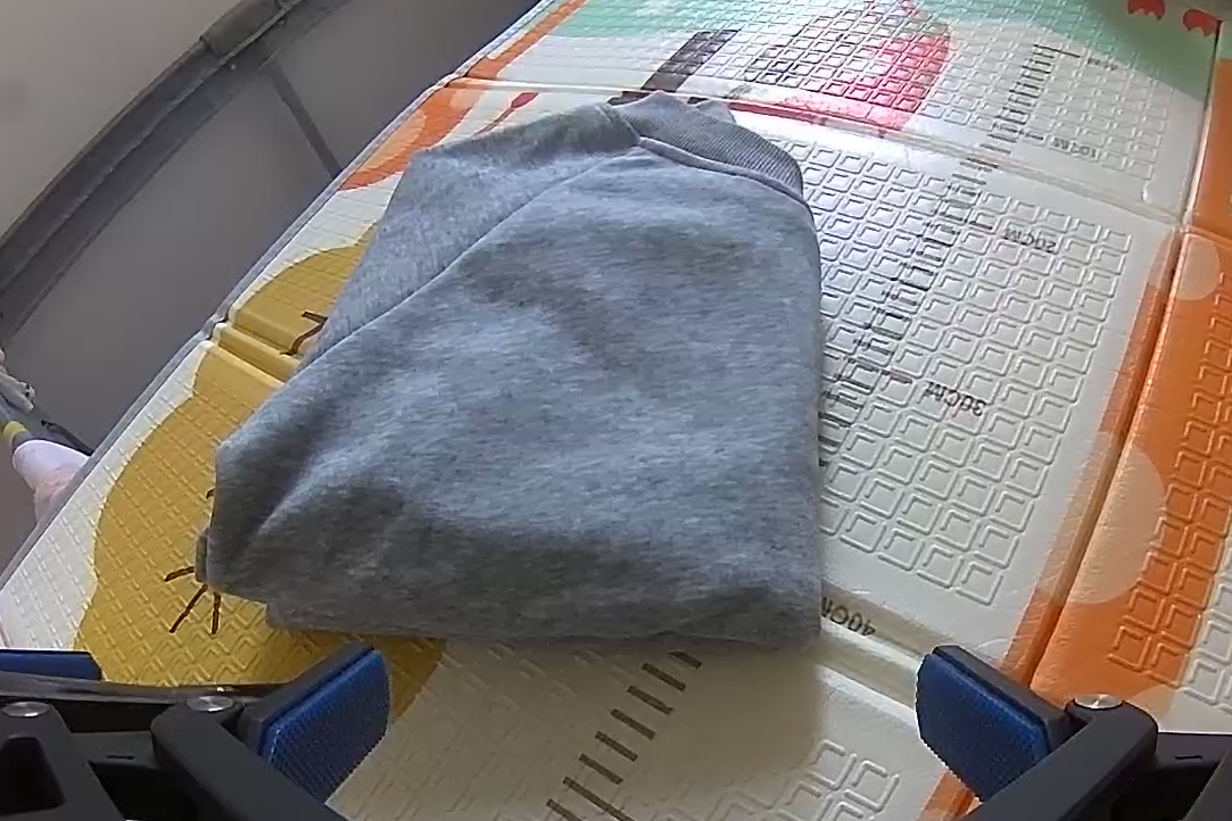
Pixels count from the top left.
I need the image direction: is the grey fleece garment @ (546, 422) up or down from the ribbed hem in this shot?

down

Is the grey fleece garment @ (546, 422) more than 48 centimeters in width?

no

